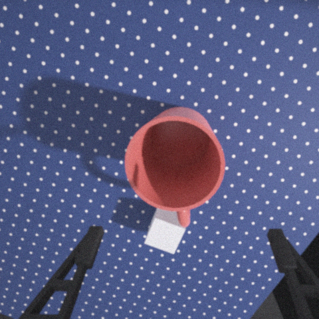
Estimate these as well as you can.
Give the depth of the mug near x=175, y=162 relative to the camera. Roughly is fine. 27cm
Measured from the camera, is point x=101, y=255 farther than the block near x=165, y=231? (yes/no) yes
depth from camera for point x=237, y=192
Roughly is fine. 27cm
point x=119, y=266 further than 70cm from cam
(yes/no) no
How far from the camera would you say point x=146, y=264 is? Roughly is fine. 32cm
